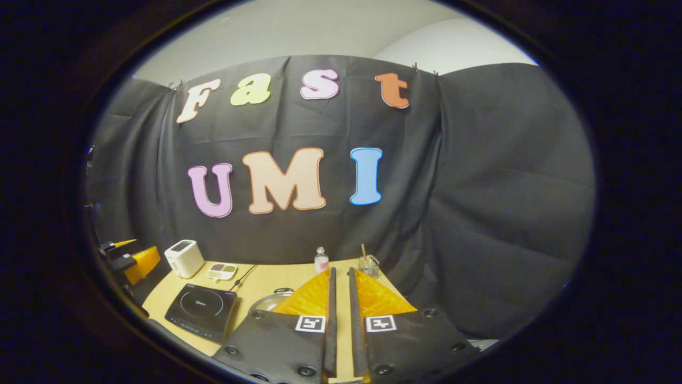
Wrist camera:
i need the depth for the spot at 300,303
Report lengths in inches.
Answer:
I'd estimate 3.4in.
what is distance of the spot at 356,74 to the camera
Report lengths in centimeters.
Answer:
Around 73.4cm.
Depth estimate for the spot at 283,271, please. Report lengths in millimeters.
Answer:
About 793mm.
